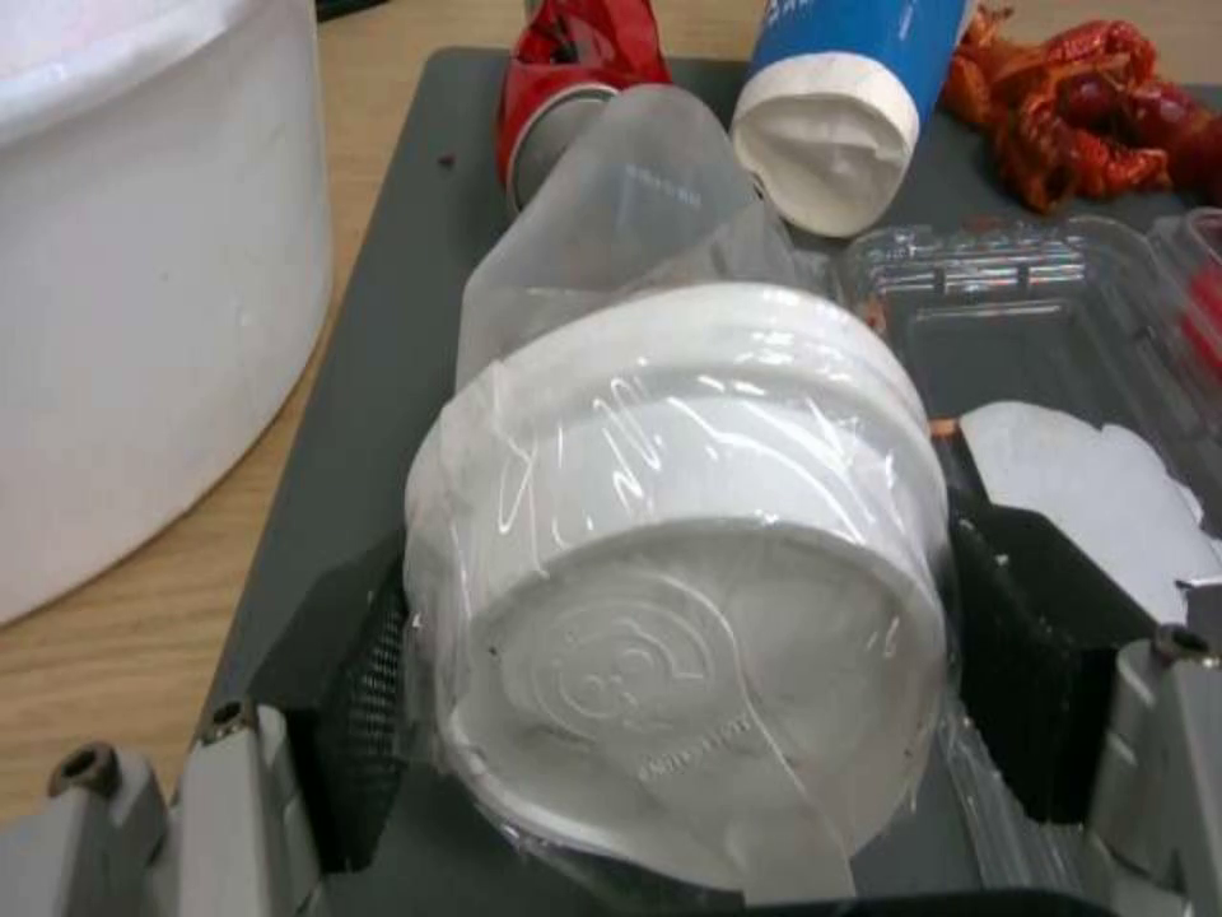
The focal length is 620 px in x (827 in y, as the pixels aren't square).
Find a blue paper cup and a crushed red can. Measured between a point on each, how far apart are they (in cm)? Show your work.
Blue paper cup: at (847, 74), depth ≈ 21.1 cm
Crushed red can: at (583, 49), depth ≈ 21.2 cm
Gap across the image ≈ 9.0 cm
Depth gap = 21.2 - 21.1 = 0.1 cm
Straight-line distance = sqrt(gap across the image^2 + depth gap^2) = sqrt(9.0^2 + 0.1^2) = 9.0 cm
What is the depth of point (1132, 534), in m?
0.167
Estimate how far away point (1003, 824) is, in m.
0.130
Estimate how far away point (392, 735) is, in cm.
10.5
